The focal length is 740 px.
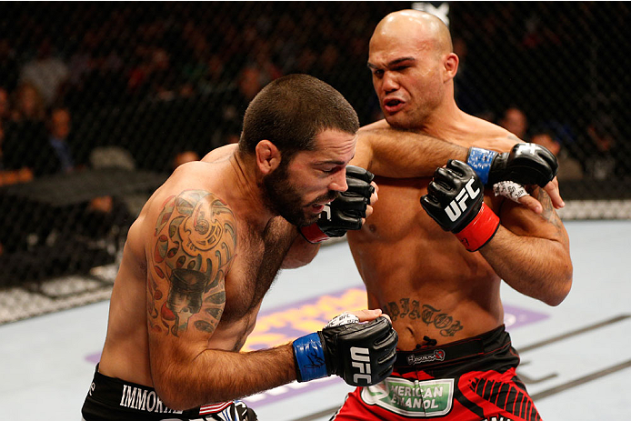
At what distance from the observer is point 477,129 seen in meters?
2.24

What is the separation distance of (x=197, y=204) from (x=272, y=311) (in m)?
2.82

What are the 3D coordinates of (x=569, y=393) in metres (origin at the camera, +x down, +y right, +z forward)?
(0.79, 1.10, 3.22)

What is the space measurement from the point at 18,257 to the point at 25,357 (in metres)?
1.12

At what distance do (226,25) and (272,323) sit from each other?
3.15 meters

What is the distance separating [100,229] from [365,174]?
382 cm

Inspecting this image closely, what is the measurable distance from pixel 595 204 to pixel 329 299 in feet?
8.78

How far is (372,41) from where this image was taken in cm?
221

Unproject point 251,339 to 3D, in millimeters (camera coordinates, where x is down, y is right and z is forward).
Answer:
(674, -335, 3883)

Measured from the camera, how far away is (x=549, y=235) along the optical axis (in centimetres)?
207

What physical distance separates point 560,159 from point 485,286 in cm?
412

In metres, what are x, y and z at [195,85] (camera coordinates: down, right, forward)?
(-1.05, -1.00, 6.22)

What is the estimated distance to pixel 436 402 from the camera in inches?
83.7

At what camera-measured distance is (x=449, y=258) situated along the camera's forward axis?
7.07 ft

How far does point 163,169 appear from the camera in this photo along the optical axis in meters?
5.92

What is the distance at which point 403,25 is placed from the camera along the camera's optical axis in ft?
7.16

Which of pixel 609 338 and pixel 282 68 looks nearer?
pixel 609 338

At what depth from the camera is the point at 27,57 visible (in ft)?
19.1

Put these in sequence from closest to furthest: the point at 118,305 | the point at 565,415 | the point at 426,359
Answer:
the point at 118,305 → the point at 426,359 → the point at 565,415

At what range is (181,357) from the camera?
5.08ft

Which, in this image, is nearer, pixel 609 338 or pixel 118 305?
pixel 118 305

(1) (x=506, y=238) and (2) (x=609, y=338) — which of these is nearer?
(1) (x=506, y=238)

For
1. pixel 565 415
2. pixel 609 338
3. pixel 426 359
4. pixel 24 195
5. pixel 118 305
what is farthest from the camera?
pixel 24 195
